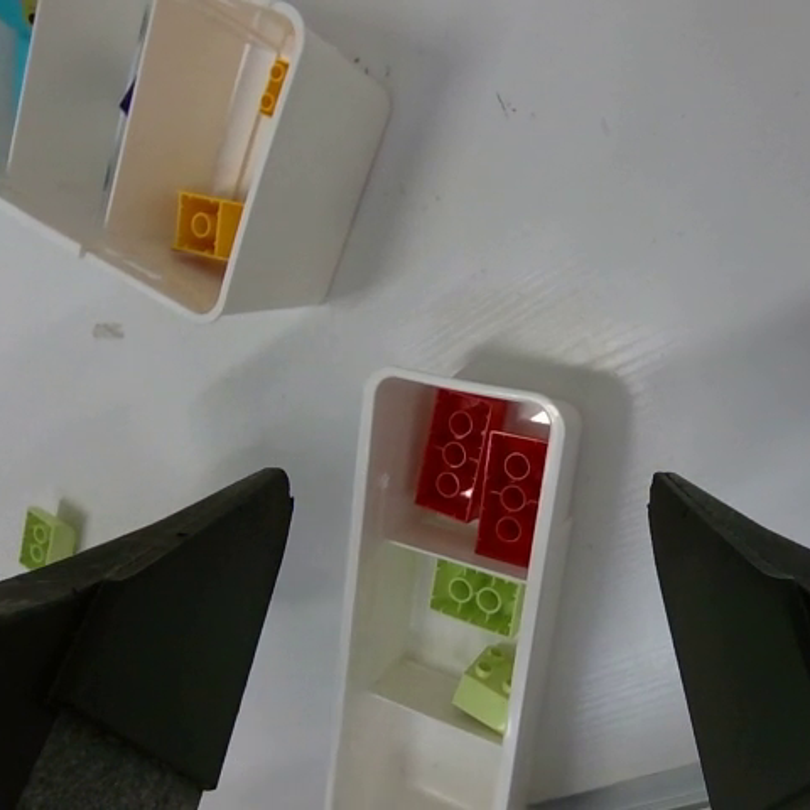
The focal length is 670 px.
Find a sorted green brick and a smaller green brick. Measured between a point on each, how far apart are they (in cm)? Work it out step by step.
Sorted green brick: at (483, 692), depth ≈ 32.8 cm
Smaller green brick: at (48, 540), depth ≈ 47.9 cm
Offset in the image plane ≈ 32.3 cm
Depth offset = 47.9 - 32.8 = 15.1 cm
Straight-line distance = √(offset in the image plane² + depth offset²) = √(32.3² + 15.1²) = 35.7 cm
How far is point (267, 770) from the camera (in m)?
0.440
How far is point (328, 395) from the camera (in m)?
0.391
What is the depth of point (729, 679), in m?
0.097
